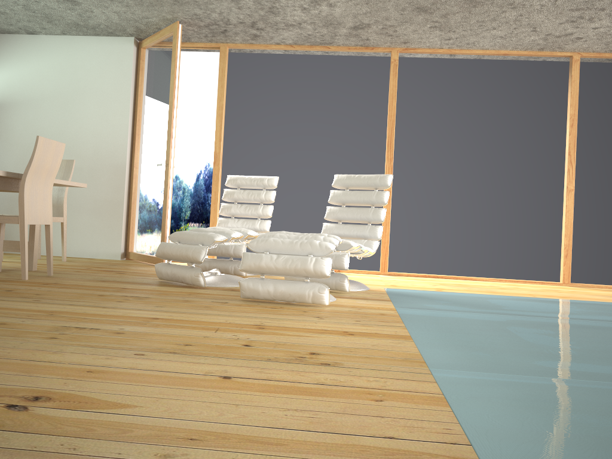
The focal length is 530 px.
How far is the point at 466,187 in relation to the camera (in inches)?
222

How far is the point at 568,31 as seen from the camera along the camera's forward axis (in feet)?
16.4

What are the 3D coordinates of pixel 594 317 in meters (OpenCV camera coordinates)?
(1.84, 0.66, 3.37)

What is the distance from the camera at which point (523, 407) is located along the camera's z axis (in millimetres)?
1517

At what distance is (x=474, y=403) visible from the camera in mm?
1531

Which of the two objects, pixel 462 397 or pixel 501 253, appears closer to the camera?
pixel 462 397

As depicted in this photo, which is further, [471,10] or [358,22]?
[358,22]

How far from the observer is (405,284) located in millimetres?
4780

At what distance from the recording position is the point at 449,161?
565 cm

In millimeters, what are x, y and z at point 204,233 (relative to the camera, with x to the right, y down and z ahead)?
(-747, 146, 3906)

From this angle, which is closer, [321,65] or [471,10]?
[471,10]

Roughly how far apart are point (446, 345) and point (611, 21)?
12.9 feet

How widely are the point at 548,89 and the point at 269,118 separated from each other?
2.98 meters

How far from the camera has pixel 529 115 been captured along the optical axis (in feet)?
18.4

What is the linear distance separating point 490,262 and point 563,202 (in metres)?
0.98

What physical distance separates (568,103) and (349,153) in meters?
2.34

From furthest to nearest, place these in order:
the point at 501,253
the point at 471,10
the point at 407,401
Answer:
the point at 501,253 → the point at 471,10 → the point at 407,401

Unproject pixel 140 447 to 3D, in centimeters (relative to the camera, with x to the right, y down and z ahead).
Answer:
(-35, 50, 112)

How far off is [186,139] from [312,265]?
2771 cm

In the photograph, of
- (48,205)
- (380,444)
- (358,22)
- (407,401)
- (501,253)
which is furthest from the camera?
(501,253)

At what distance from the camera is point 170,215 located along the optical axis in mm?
5229

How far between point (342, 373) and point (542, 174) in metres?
4.56

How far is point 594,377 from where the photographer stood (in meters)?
1.90
